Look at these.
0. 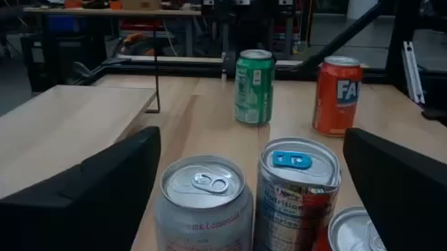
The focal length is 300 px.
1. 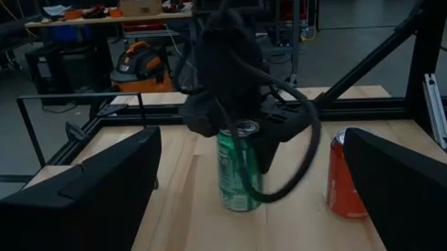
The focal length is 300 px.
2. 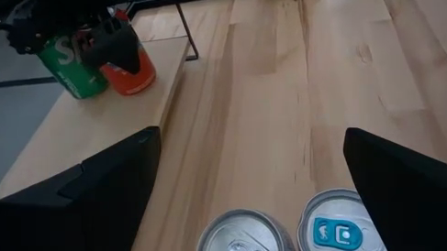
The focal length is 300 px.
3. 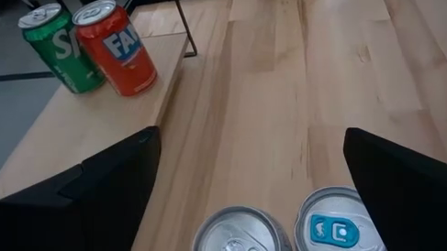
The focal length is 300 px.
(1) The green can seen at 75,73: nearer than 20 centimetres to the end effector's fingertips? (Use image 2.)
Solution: No
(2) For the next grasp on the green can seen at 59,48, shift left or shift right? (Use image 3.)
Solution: Left
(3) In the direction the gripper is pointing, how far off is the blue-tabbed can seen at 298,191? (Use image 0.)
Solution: 4.8 centimetres
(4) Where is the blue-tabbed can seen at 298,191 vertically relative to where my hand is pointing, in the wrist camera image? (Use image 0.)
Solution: Down: 6.0 centimetres
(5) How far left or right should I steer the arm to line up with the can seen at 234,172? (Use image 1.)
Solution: Left: 0.3 centimetres
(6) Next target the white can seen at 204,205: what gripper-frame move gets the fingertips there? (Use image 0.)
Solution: Left: 2.4 centimetres, down: 6.7 centimetres and forward: 4.3 centimetres
